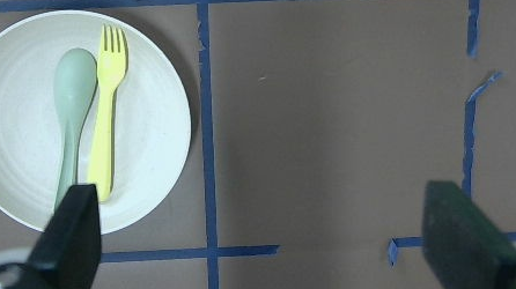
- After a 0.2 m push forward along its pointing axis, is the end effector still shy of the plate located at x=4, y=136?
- Yes.
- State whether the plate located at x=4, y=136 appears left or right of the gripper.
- The answer is left.
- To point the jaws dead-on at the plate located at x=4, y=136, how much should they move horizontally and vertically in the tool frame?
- Go 0.210 m to the left and 0.088 m down.
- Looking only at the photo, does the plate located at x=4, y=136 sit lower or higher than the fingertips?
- In the photo, the plate located at x=4, y=136 appears higher than the fingertips.
